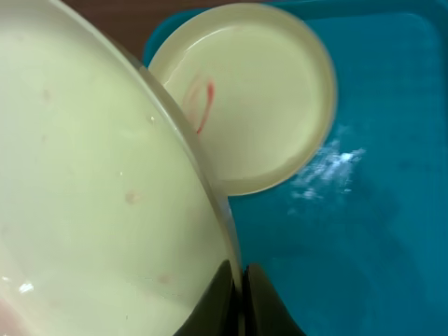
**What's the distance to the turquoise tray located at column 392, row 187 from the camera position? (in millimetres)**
260 mm

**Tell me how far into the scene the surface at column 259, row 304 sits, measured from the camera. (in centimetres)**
6.5 cm

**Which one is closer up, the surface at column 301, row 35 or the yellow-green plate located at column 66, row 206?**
the yellow-green plate located at column 66, row 206

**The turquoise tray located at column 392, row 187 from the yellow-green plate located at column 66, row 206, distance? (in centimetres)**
25.2 cm

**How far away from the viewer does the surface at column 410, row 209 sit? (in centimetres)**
25.5 cm

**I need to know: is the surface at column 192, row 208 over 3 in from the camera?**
yes

